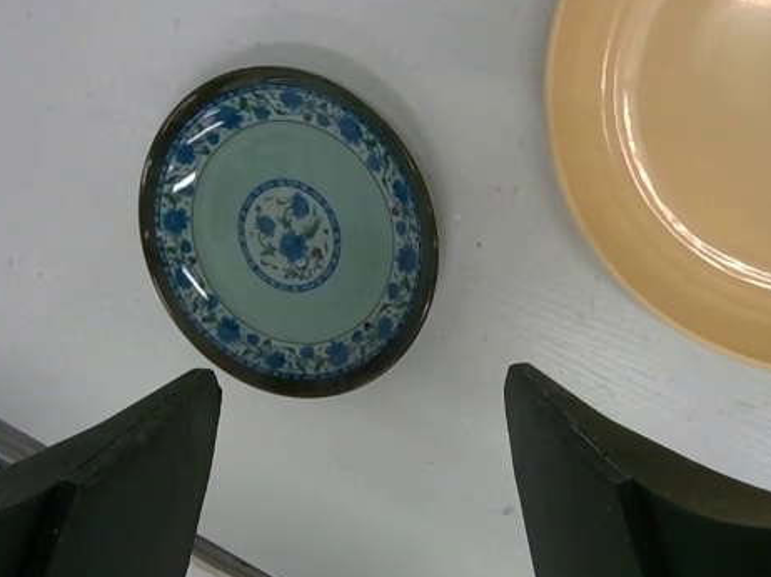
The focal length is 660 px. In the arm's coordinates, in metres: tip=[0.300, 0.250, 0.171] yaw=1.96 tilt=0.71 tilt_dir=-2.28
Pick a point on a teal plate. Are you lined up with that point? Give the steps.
Teal plate: at (289, 230)
Going straight down, the gripper lands at: (496, 259)
Error right in the image ≈ -0.095 m
Error up in the image ≈ 0.009 m
Image right, in the arm's axes = (cos(yaw), sin(yaw)) = (cos(1.96), sin(1.96)) = (-0.379, 0.925)
Image up, in the arm's axes = (-sin(yaw), cos(yaw)) = (-0.925, -0.379)
Move = error right · image right + error up · image up = -0.095 · (-0.379, 0.925) + 0.009 · (-0.925, -0.379) = (0.028, -0.091) m
New position = tip + move = (0.300, 0.250) + (0.028, -0.091) = (0.328, 0.159) m
Length of the move = √(0.028² + (-0.091)²) = 0.095 m
Lined up (within 0.02 m)? 0.095 ≥ 0.02, so no
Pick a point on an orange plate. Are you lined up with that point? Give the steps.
Orange plate: at (731, 122)
Going straight down, the gripper lands at: (496, 259)
Error right in the image ≈ 0.083 m
Error up in the image ≈ 0.055 m
Image right, in the arm's axes = (cos(yaw), sin(yaw)) = (cos(1.96), sin(1.96)) = (-0.379, 0.925)
Image up, in the arm's axes = (-sin(yaw), cos(yaw)) = (-0.925, -0.379)
Move = error right · image right + error up · image up = 0.083 · (-0.379, 0.925) + 0.055 · (-0.925, -0.379) = (-0.082, 0.056) m
New position = tip + move = (0.300, 0.250) + (-0.082, 0.056) = (0.218, 0.306) m
Length of the move = √((-0.082)² + 0.056²) = 0.099 m
Lined up (within 0.02 m)? 0.099 ≥ 0.02, so no
